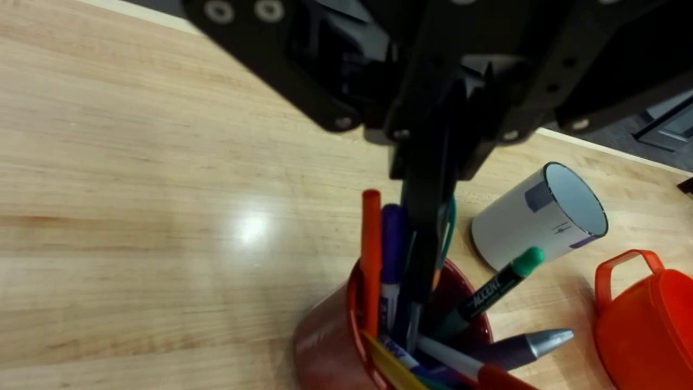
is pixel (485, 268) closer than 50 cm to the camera Yep.
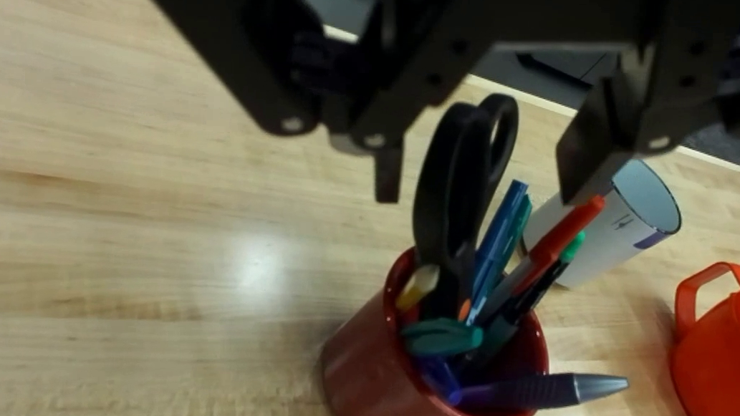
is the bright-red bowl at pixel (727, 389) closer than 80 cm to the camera Yep.
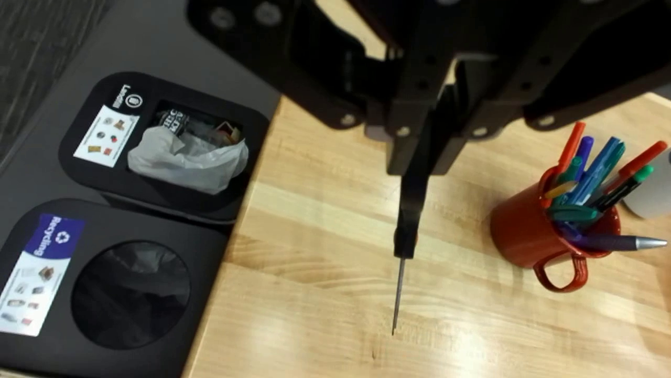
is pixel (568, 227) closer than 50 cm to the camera Yep.
